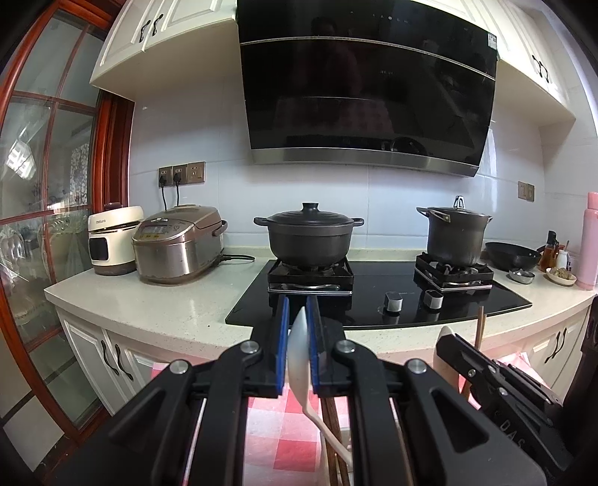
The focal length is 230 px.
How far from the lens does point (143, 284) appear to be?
0.60 metres

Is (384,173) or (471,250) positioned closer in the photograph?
(471,250)

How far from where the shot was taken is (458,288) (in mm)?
529

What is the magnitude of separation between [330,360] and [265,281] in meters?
0.58

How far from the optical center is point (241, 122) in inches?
33.29

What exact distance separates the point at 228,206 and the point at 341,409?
83.9 centimetres

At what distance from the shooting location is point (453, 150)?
2.206ft

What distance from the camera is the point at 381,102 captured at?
1.995 feet

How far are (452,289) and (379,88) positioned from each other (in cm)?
64.6

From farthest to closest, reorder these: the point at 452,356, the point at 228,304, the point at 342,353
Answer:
the point at 228,304 → the point at 452,356 → the point at 342,353

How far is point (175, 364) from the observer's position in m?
0.07

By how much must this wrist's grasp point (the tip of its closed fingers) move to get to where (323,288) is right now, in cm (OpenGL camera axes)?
(6.4, -7.0, -43.8)

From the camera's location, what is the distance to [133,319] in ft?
1.33

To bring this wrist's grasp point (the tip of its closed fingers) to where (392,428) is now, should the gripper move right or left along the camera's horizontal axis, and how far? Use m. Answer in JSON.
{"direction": "right", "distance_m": 0.024}

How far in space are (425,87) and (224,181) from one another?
2.800 feet

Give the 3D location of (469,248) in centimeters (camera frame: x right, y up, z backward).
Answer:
(48.2, -0.6, -52.1)

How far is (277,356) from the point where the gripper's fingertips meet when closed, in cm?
5.4

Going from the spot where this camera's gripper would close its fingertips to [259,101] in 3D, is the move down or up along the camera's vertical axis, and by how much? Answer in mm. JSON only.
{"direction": "up", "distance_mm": 503}

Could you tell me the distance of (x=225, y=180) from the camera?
903mm

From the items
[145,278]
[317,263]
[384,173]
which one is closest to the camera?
[317,263]

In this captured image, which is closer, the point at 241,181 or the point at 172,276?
the point at 172,276

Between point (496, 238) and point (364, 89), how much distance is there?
95.0cm

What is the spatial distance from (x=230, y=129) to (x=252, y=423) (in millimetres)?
983

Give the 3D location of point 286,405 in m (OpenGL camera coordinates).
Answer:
(-0.020, -0.275, -0.329)

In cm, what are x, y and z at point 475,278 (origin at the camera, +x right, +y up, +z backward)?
(51.9, -9.5, -52.4)

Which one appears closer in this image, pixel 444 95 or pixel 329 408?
pixel 329 408

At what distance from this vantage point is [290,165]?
87.3cm
